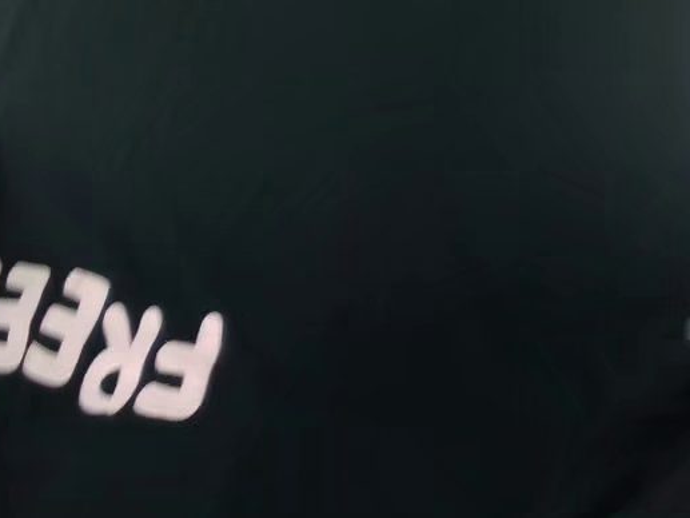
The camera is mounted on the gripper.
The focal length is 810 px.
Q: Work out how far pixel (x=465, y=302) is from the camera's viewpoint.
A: approximately 299 mm
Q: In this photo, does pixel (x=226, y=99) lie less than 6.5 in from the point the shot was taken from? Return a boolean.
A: false
